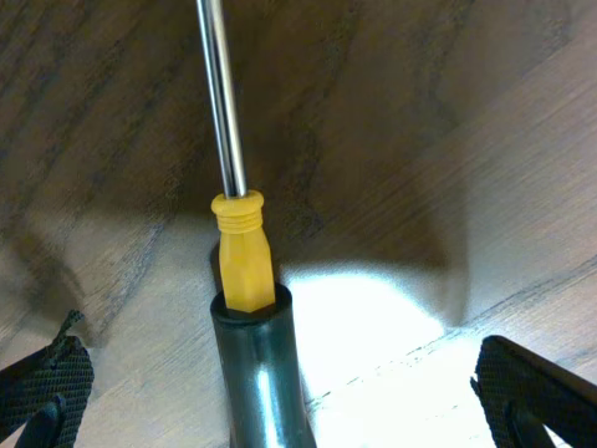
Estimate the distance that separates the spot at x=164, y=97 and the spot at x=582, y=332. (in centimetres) 11.8
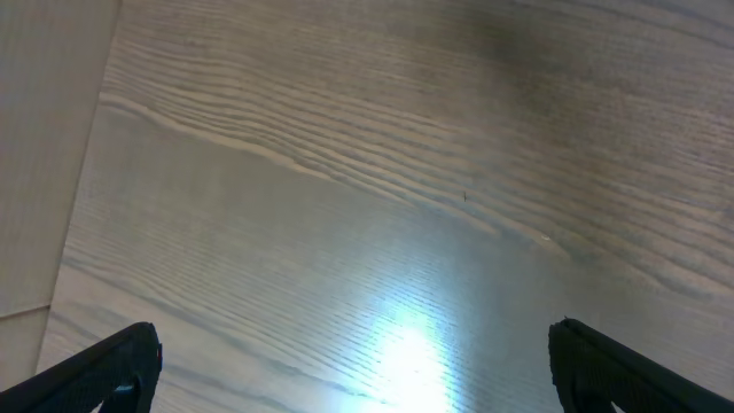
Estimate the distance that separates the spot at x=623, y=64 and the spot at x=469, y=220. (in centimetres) 17.7
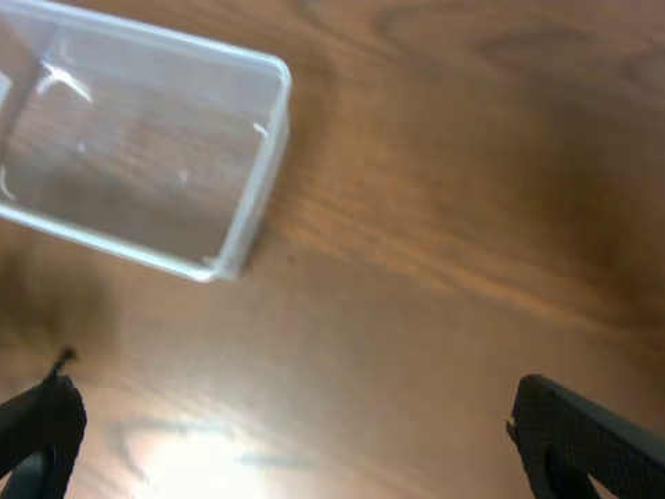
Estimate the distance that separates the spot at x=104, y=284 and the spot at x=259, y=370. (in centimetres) 17.3
